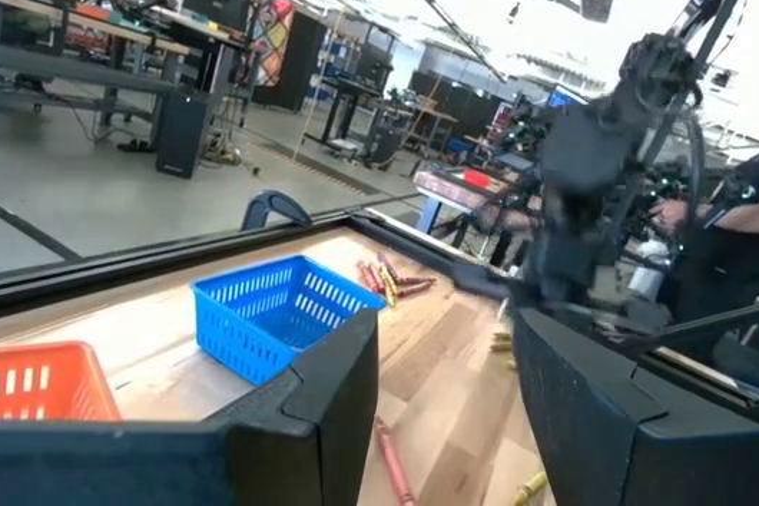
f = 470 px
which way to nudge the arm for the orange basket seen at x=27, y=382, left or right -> Left
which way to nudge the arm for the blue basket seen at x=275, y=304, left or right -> Left
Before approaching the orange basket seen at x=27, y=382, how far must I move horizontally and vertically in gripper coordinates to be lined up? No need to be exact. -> Left: 22 centimeters / down: 9 centimeters
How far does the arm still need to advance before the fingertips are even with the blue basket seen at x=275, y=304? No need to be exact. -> 33 centimeters
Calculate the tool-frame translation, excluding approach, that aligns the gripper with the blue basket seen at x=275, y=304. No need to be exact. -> Left: 15 centimeters / down: 15 centimeters
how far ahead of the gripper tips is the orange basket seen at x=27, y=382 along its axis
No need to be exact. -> 11 centimeters
